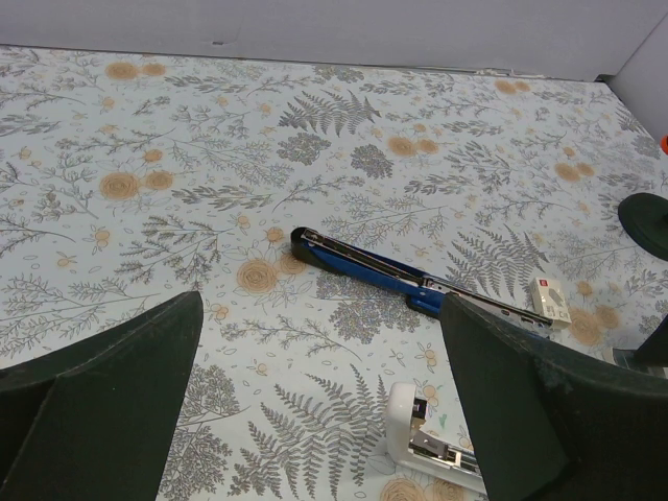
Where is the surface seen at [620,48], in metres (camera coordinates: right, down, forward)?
(0.563, -0.393, 0.773)

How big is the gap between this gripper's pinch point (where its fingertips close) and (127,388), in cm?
7.2

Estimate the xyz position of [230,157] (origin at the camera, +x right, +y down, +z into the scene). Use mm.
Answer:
(-115, -117, 491)

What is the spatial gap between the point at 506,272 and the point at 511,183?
0.523ft

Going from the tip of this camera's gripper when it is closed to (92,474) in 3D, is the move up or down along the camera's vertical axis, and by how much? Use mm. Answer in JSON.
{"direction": "down", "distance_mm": 26}

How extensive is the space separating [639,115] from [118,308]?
37.73 inches

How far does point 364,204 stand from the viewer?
0.492 meters

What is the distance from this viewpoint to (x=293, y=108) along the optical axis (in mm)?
564

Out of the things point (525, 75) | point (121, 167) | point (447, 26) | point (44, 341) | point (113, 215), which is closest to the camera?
point (44, 341)

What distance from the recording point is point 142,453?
0.103m

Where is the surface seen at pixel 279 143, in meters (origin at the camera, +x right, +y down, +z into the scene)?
(-0.059, -0.141, 0.520)

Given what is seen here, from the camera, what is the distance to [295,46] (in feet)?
2.091

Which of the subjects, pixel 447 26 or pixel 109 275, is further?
pixel 447 26

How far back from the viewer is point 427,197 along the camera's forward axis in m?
0.519

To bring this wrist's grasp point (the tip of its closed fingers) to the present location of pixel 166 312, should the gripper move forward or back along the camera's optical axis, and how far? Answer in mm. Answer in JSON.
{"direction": "back", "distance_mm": 30}

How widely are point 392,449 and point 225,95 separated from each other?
47.3cm

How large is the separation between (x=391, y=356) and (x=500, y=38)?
0.614 meters

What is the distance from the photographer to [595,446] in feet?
0.214

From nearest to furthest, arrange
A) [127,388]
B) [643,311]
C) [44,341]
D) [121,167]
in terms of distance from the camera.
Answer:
1. [127,388]
2. [44,341]
3. [121,167]
4. [643,311]

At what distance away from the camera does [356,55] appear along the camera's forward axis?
2.207 feet

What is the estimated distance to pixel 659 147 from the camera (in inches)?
27.65

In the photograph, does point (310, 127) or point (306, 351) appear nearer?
point (306, 351)

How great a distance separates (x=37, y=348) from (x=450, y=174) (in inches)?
19.57

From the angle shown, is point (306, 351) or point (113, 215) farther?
point (113, 215)

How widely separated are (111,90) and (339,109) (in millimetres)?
300

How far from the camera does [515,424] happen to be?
93 millimetres

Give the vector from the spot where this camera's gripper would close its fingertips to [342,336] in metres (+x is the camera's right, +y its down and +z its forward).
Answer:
(0.018, 0.061, 0.243)
